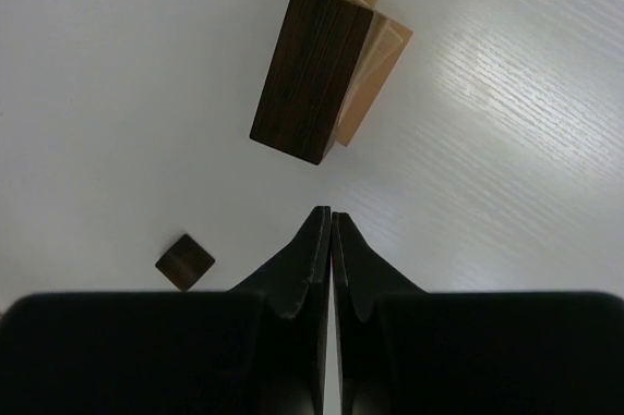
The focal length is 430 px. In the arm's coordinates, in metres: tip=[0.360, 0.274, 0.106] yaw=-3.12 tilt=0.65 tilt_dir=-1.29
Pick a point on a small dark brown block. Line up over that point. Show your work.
Small dark brown block: pixel (186, 261)
Going straight down, the gripper lands at: (366, 149)
Offset right in the picture ≈ -0.126 m
Offset up in the picture ≈ -0.084 m
Picture right, in the arm's axes = (cos(yaw), sin(yaw)) = (cos(-3.12), sin(-3.12)) = (-1.000, -0.022)
Picture up, in the arm's axes = (-sin(yaw), cos(yaw)) = (0.022, -1.000)
Move = offset right × picture right + offset up × picture up = -0.126 × (-1.000, -0.022) + (-0.084) × (0.022, -1.000) = (0.124, 0.087) m
Goal = tip + move = (0.360, 0.274) + (0.124, 0.087) = (0.484, 0.361) m
Distance to move = √(0.124² + 0.087²) = 0.151 m
Lined up to begin with (within 0.02 m)? 0.151 ≥ 0.02, so no
